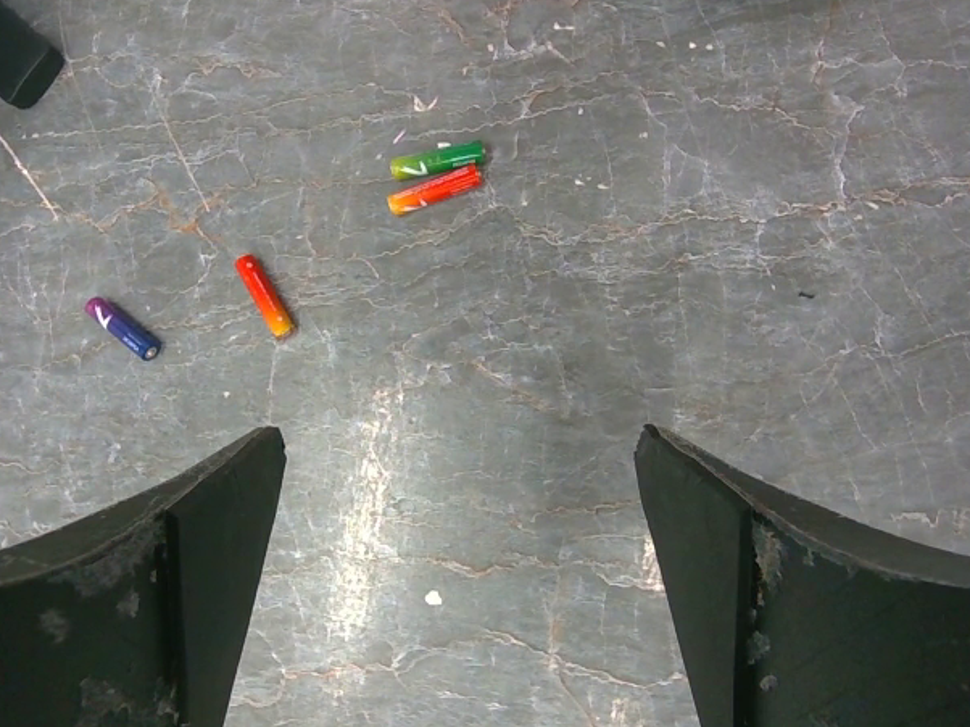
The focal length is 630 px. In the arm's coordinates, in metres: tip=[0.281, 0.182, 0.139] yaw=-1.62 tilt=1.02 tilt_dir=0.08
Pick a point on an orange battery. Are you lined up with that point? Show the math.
Orange battery: pixel (252, 274)
Going straight down, the gripper lands at: (518, 440)
Offset right in the picture ≈ -0.123 m
Offset up in the picture ≈ 0.078 m
Picture right, in the arm's axes = (cos(yaw), sin(yaw)) = (cos(-1.62), sin(-1.62)) = (-0.049, -0.999)
Picture up, in the arm's axes = (-sin(yaw), cos(yaw)) = (0.999, -0.049)
Move = offset right · picture right + offset up · picture up = -0.123 · (-0.049, -0.999) + 0.078 · (0.999, -0.049) = (0.084, 0.119) m
Goal = tip + move = (0.281, 0.182) + (0.084, 0.119) = (0.365, 0.301) m
Distance to move = √(0.084² + 0.119²) = 0.146 m
Lined up (within 0.02 m)? 0.146 ≥ 0.02, so no
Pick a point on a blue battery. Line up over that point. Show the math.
Blue battery: pixel (102, 310)
Going straight down, the gripper lands at: (518, 440)
Offset right in the picture ≈ -0.203 m
Offset up in the picture ≈ 0.065 m
Picture right, in the arm's axes = (cos(yaw), sin(yaw)) = (cos(-1.62), sin(-1.62)) = (-0.049, -0.999)
Picture up, in the arm's axes = (-sin(yaw), cos(yaw)) = (0.999, -0.049)
Move = offset right · picture right + offset up · picture up = -0.203 · (-0.049, -0.999) + 0.065 · (0.999, -0.049) = (0.075, 0.200) m
Goal = tip + move = (0.281, 0.182) + (0.075, 0.200) = (0.356, 0.382) m
Distance to move = √(0.075² + 0.200²) = 0.214 m
Lined up before moving (within 0.02 m)? 0.214 ≥ 0.02, so no
